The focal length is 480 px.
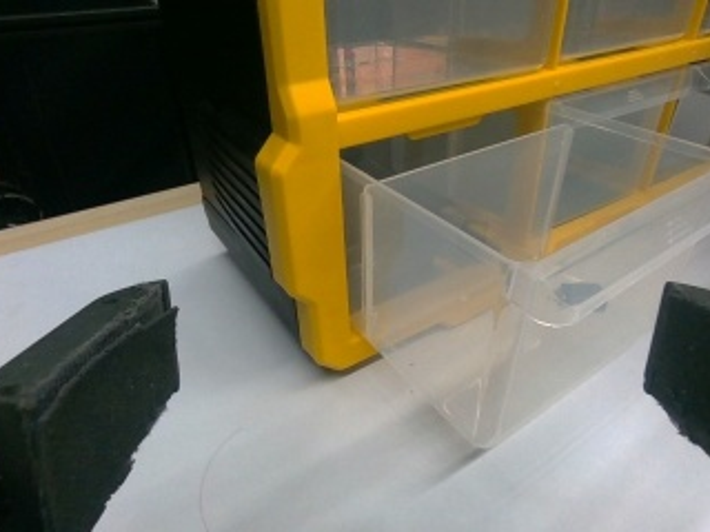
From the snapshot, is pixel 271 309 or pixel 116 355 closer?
pixel 116 355

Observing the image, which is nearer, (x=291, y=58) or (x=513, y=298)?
(x=513, y=298)

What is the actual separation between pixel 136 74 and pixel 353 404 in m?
1.053

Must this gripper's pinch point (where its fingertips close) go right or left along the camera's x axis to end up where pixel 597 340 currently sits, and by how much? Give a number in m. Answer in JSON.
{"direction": "right", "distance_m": 0.082}

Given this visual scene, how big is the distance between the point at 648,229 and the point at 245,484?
0.167 m

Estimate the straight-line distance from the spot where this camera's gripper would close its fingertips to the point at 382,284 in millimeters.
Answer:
69

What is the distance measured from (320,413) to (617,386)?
137mm

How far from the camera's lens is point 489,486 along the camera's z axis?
0.181 metres

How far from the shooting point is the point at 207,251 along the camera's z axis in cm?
32.8

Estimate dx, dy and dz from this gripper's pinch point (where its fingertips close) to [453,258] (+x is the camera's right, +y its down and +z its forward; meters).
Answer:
(0.016, -0.010, 0.027)

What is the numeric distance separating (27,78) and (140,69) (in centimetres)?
20.8

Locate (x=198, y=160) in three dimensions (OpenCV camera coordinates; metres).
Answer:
(-0.089, -0.060, 0.276)

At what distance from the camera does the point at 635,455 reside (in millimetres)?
188

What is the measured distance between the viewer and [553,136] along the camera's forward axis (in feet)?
0.695

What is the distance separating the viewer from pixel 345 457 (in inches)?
7.66

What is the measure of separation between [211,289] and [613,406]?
223mm

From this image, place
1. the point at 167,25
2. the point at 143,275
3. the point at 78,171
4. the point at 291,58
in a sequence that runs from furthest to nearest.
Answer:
the point at 78,171 → the point at 143,275 → the point at 167,25 → the point at 291,58

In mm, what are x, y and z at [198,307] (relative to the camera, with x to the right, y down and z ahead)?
(-90, 24, 279)

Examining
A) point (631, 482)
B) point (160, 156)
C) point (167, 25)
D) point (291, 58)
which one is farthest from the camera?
point (160, 156)

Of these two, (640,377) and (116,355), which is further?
(640,377)

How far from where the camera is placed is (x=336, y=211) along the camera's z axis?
0.176 m

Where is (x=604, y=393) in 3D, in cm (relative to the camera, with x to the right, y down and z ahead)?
(11.4, 5.8, 21.5)

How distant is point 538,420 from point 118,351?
182 millimetres

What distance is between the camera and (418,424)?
20.6cm

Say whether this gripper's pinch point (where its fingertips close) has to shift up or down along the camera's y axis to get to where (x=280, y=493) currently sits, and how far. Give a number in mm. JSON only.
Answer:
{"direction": "down", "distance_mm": 79}

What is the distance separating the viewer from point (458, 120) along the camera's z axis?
0.199 metres

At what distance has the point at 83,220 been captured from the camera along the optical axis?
1.365 feet
